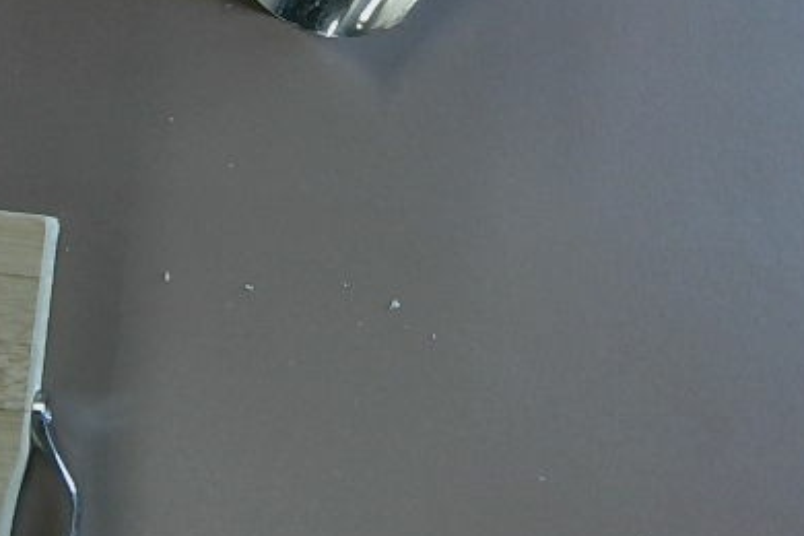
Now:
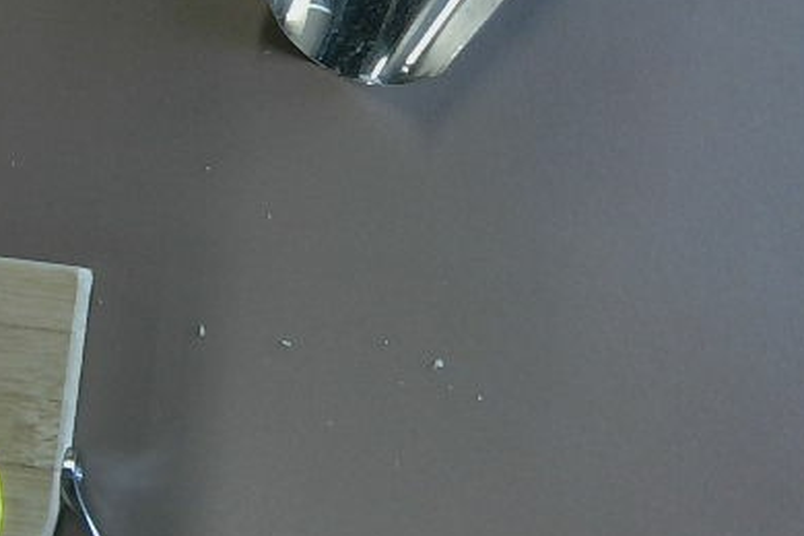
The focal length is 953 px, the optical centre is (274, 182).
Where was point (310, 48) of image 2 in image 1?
[270, 2]
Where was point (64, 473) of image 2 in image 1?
[34, 414]
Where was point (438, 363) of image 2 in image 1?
[394, 304]
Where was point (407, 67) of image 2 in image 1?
[363, 19]
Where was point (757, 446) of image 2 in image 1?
[692, 378]
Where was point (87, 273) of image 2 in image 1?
[54, 221]
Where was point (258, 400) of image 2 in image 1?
[222, 343]
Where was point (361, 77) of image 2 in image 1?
[319, 30]
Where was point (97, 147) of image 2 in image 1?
[62, 99]
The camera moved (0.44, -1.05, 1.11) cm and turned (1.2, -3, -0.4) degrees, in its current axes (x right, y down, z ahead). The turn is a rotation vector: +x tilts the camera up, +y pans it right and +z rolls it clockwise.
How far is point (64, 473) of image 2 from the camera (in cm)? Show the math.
Match in image 1: (34, 414)
Lens distortion: small
Corrected for the turn = (34, 414) rotated by (-1.2, 3, 0.4) degrees = (84, 431)
Disparity in y = 431 - 473 = -42 px
Pixels from centre = 431 - 182 = 249 px
Depth = (focal length × move down - pixels from centre × move ahead) / disparity = (953 × (-1.05) - 249 × 1.11) / (-42) = (-1000.65 - 276.39) / (-42) = -1277.04 / (-42) = 30.4 cm
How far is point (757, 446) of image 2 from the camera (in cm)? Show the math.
Match in image 1: (692, 378)
Lens distortion: small
Corrected for the turn = (692, 378) rotated by (-1.2, 3, 0.4) degrees = (754, 407)
Disparity in y = 407 - 446 = -39 px
Pixels from centre = 407 - 182 = 225 px
Depth = (focal length × move down - pixels from centre × move ahead) / disparity = (953 × (-1.05) - 225 × 1.11) / (-39) = (-1000.65 - 249.75) / (-39) = -1250.4 / (-39) = 32.1 cm
